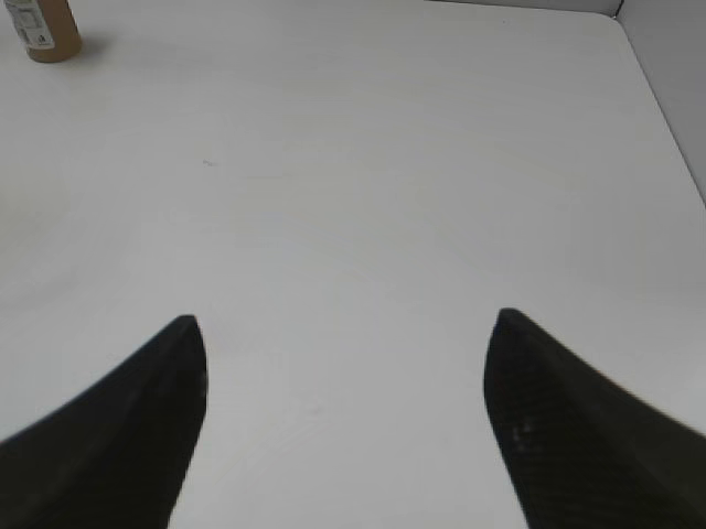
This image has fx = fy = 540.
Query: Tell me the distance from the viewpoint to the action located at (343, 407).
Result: The depth is 12.5 in.
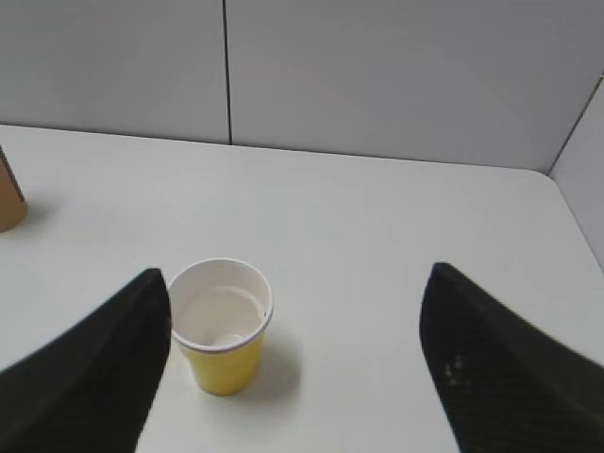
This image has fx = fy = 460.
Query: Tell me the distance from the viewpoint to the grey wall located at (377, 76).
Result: The depth is 19.2 in.
